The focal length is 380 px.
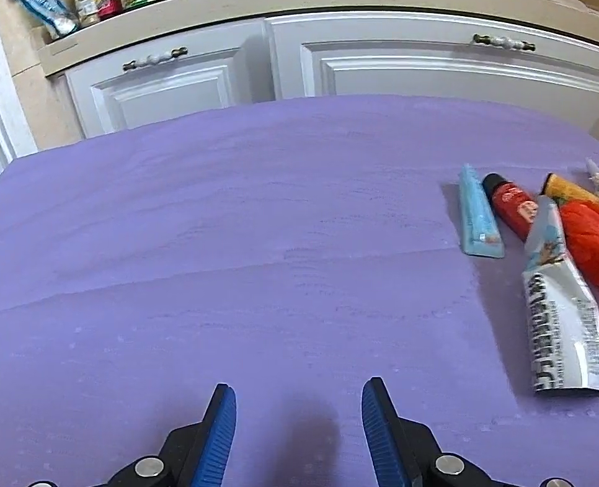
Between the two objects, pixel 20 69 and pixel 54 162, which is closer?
pixel 54 162

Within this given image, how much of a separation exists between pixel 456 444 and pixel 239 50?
0.633 meters

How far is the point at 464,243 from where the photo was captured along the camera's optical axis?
0.200 meters

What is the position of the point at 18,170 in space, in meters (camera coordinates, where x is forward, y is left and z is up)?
(0.387, 0.359, 0.110)

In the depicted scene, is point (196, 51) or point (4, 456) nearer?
point (4, 456)

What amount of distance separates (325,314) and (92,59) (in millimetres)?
663

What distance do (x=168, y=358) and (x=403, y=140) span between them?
26.2 cm

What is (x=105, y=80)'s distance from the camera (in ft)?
1.922

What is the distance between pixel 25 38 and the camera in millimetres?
476

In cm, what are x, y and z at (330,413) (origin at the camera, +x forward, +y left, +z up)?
(13.0, -1.2, -6.2)

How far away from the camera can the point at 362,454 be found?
0.115 meters

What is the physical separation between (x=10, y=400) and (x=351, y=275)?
0.190m

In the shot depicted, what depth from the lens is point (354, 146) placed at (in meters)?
0.313

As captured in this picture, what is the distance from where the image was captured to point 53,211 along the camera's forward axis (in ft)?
0.954

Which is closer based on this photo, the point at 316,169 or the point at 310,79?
the point at 316,169

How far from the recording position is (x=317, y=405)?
13.3 centimetres

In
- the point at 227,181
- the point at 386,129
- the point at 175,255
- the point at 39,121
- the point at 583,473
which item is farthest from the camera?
the point at 39,121

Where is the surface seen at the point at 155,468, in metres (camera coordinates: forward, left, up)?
(0.069, 0.033, -0.049)

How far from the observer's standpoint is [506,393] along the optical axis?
4.96 inches

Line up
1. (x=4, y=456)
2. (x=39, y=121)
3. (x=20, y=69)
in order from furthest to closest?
1. (x=39, y=121)
2. (x=20, y=69)
3. (x=4, y=456)

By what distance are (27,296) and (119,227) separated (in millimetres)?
82

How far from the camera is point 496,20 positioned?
523 millimetres

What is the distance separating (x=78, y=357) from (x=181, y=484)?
4.99 inches
